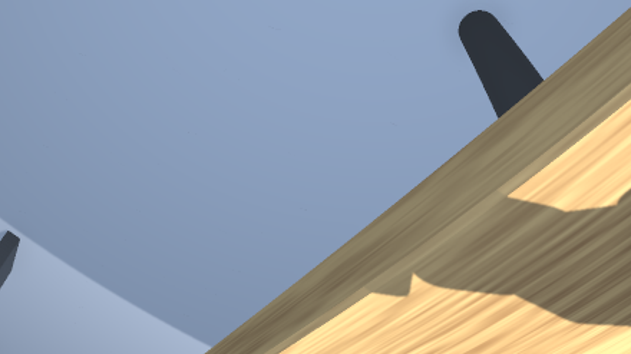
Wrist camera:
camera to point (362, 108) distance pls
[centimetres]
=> approximately 104.5 cm
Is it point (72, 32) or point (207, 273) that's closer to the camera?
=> point (72, 32)
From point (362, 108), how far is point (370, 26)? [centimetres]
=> approximately 19.5 cm
